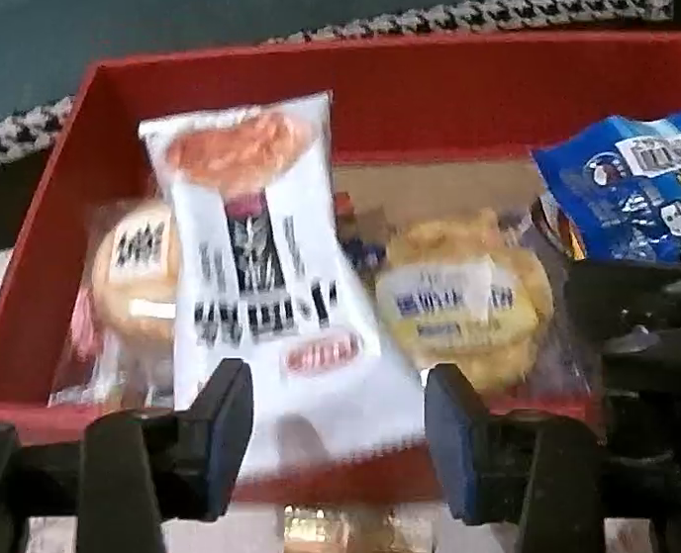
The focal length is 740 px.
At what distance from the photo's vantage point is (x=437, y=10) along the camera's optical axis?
0.42 metres

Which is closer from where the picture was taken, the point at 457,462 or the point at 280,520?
the point at 457,462

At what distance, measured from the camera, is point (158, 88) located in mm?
329

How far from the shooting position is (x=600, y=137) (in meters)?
0.17

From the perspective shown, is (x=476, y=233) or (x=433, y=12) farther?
(x=433, y=12)

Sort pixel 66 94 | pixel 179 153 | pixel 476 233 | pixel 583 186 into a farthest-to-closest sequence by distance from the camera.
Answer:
1. pixel 66 94
2. pixel 476 233
3. pixel 179 153
4. pixel 583 186

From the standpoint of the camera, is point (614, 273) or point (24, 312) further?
point (24, 312)

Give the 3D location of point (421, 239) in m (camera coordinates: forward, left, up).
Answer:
(0.269, -0.029, 0.013)

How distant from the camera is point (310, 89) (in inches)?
12.86

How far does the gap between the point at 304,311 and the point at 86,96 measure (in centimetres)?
16.5

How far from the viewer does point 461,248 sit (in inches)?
10.52

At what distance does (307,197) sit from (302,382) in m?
0.06

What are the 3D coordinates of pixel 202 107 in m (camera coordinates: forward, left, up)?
(0.335, 0.064, 0.078)

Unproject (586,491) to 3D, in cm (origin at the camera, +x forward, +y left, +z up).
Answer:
(8.1, -2.9, -2.6)

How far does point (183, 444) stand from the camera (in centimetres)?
10.9

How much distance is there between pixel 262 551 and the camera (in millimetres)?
252

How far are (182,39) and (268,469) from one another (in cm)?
26.9

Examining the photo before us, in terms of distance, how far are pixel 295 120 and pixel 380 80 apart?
0.09 metres

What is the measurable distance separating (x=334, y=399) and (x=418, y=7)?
0.29 m

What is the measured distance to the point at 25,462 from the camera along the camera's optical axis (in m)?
0.09

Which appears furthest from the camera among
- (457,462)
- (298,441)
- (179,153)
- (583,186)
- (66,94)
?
(66,94)

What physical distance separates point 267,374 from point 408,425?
4.1 centimetres

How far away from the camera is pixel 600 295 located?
0.435ft
